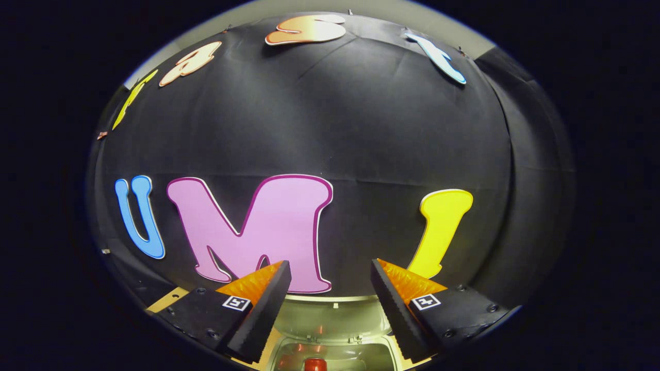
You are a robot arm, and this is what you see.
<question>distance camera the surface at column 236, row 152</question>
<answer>233 millimetres</answer>
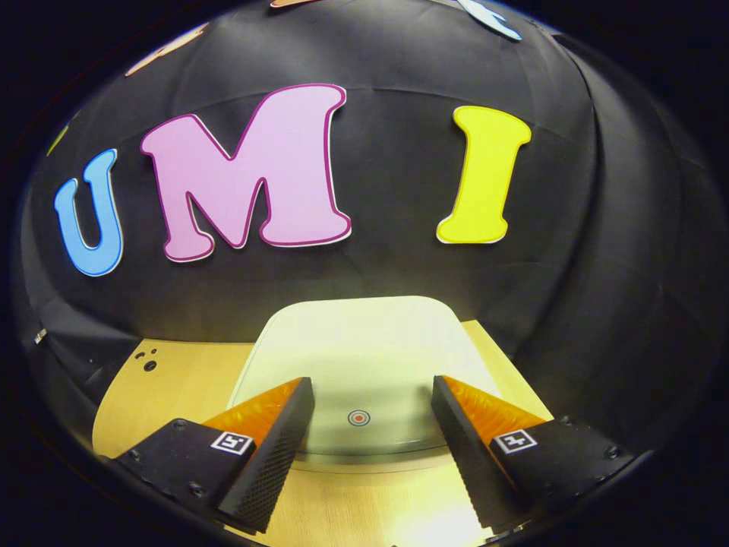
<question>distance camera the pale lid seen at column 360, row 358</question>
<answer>192 millimetres</answer>
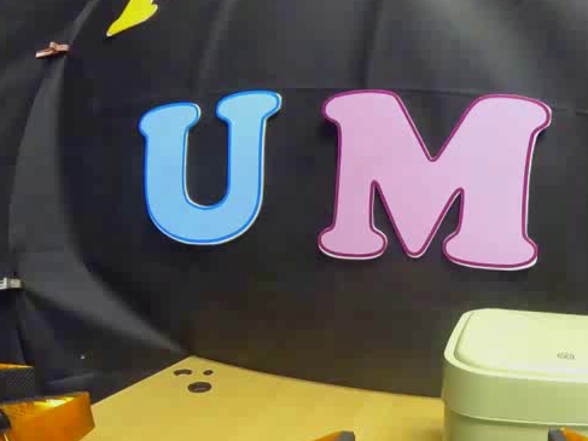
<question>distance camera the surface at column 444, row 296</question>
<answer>578 millimetres</answer>
